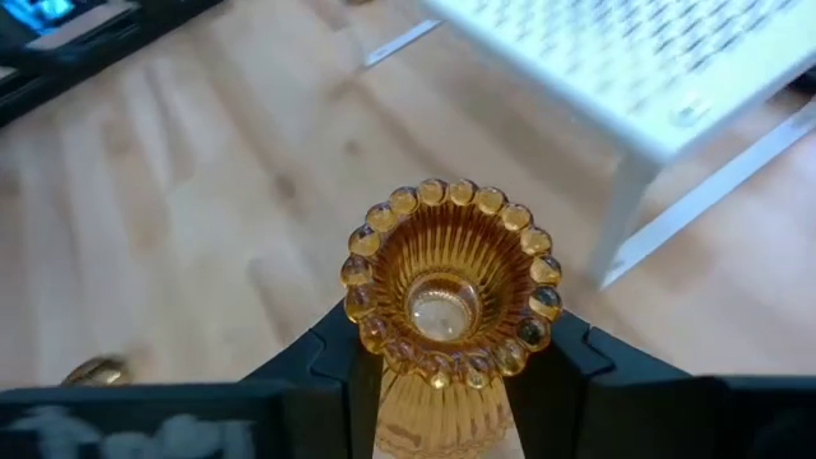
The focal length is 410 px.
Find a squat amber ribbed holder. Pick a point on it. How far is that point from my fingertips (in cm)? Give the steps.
Where the fingertips would meet: at (446, 299), depth ~ 10.9 cm
Squat amber ribbed holder: at (451, 269), depth ~ 9.1 cm
Forward = object depth - fingertip depth = 9.1 - 10.9 = -1.8 cm
Right of the fingertips ~ 0.0 cm
Down from the fingertips ~ -1.0 cm
Straight-line distance = sqrt(forward**2 + right**2 + down**2) = sqrt((-1.8)**2 + 0.0**2 + (-1.0)**2) = 2.1 cm
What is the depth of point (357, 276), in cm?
7.5
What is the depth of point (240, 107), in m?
0.431
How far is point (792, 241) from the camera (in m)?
0.249
